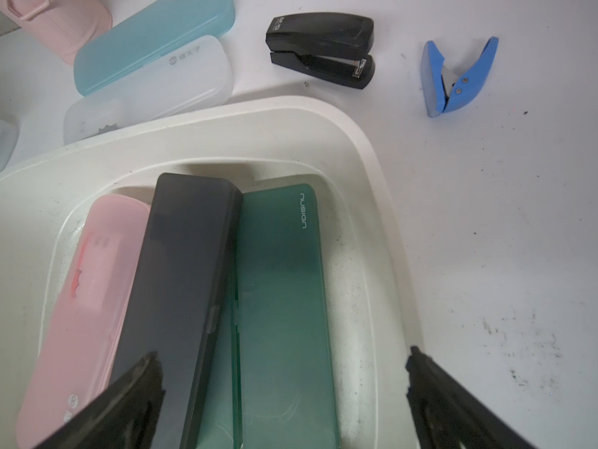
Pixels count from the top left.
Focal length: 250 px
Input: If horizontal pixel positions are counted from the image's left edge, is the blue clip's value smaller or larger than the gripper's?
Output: Larger.
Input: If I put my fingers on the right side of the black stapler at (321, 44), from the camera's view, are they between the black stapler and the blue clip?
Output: Yes.
